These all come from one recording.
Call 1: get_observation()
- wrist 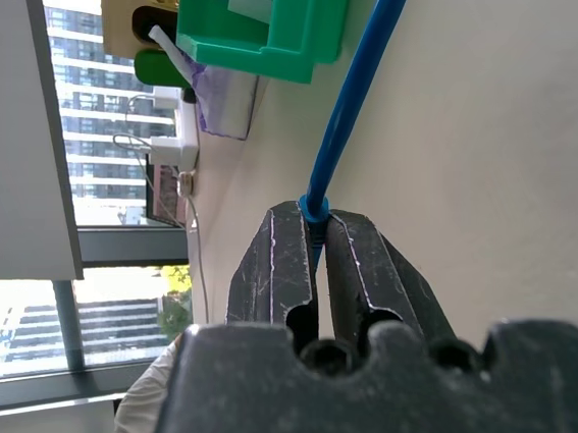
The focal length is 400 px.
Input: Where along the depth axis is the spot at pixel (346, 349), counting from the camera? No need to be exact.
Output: Approximately 67 mm.
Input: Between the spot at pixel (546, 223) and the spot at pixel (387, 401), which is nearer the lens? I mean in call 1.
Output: The spot at pixel (387, 401) is the nearer one.
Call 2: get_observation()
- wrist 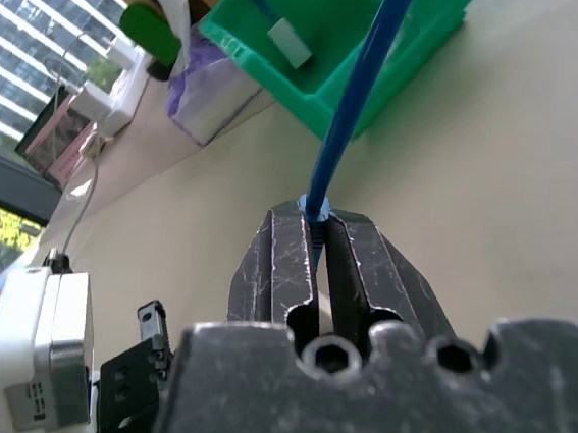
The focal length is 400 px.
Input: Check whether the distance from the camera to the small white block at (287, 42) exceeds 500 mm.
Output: no
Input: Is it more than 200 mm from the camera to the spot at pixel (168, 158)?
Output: yes
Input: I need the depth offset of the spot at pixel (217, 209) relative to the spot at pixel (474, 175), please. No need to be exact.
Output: 136 mm, approximately.
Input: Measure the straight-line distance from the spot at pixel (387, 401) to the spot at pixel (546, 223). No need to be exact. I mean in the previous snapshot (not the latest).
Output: That's roughly 84 mm.
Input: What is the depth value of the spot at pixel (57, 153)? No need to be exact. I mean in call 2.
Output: Its depth is about 817 mm.
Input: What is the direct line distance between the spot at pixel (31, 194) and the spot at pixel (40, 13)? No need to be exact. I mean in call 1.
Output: My estimate is 374 mm.
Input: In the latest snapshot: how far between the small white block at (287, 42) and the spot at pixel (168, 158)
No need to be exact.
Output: Somewhere around 196 mm.
